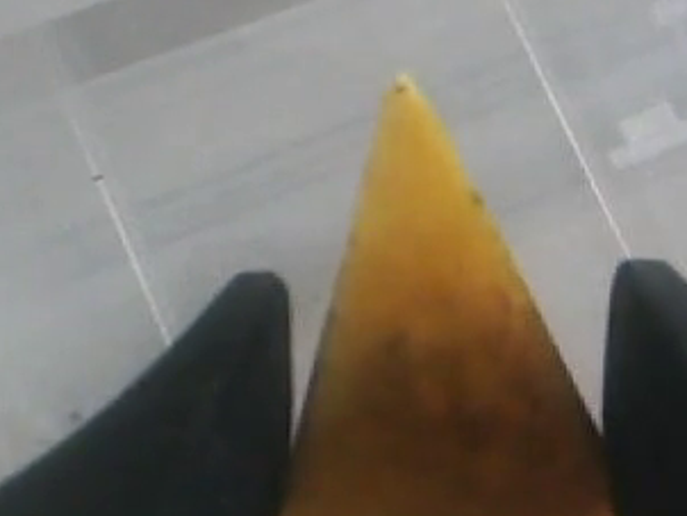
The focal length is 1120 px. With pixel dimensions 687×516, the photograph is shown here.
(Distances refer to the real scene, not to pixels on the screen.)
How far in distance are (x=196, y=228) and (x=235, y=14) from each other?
0.083 meters

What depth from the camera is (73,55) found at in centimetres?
19.0

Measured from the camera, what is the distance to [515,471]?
0.118 metres

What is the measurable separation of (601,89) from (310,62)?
3.49 inches

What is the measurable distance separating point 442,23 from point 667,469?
0.138m

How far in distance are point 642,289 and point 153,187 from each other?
0.150m

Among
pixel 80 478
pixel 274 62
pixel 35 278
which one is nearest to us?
pixel 80 478

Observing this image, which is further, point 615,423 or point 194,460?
point 615,423

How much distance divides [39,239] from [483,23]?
10.3cm

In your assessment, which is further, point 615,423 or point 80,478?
point 615,423

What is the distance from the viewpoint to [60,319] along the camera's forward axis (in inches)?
11.10

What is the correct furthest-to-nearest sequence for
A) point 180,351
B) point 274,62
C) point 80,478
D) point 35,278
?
point 35,278, point 274,62, point 180,351, point 80,478

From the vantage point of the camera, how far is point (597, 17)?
0.238 m

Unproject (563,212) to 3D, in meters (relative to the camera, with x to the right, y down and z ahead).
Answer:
(0.064, -0.013, 0.326)

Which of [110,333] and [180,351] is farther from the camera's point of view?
[110,333]

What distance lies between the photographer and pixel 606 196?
0.326m

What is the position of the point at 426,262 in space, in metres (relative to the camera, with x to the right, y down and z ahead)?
(0.009, 0.001, 0.118)

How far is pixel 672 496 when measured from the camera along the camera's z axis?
0.099 metres

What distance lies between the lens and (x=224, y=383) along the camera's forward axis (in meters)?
0.099

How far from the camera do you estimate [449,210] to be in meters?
0.118

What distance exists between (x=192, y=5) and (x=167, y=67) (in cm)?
1.8

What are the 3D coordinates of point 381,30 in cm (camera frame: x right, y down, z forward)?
(0.7, -4.4, 21.6)

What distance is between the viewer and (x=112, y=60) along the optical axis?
0.195 meters
